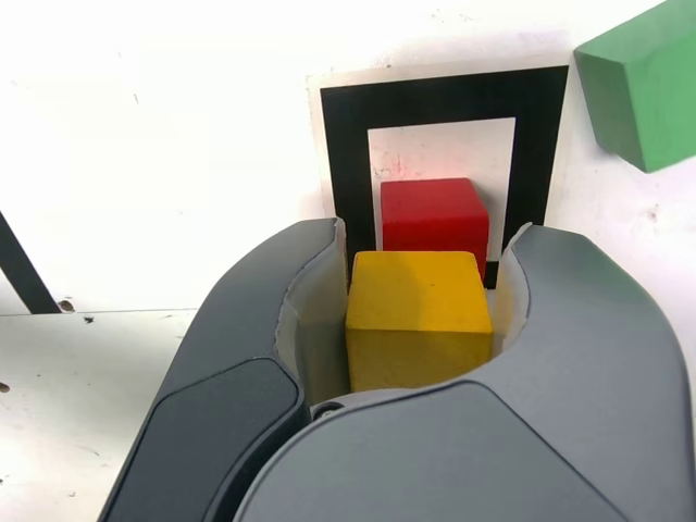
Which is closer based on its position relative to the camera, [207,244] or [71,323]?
[207,244]

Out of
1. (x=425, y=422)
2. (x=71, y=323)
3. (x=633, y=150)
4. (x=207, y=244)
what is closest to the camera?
(x=425, y=422)

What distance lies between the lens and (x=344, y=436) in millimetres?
57

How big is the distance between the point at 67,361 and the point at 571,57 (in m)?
0.319

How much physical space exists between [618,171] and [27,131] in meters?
0.262

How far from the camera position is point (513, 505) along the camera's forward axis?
0.048 m

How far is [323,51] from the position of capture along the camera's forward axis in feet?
0.540

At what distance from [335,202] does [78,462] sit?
1.013 feet

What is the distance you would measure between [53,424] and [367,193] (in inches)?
11.51

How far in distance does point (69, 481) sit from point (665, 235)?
1.486 ft

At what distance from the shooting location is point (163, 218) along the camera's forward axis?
8.22 inches

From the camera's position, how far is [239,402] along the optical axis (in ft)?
0.223

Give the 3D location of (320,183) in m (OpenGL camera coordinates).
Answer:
(-0.011, 0.036, -0.195)

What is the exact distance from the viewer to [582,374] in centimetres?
6.1

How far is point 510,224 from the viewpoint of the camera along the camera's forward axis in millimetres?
200

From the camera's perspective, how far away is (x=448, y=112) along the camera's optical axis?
6.86 inches

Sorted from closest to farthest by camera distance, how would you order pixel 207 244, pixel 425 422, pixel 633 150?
pixel 425 422
pixel 633 150
pixel 207 244

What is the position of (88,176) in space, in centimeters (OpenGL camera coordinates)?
(-12.1, 4.0, -19.9)

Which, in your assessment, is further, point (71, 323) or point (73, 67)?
point (71, 323)

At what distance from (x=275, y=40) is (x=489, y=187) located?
0.109m

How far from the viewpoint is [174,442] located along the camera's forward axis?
2.49 inches

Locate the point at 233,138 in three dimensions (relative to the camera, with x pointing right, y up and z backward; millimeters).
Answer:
(-49, 54, -185)

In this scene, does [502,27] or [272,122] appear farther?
[272,122]
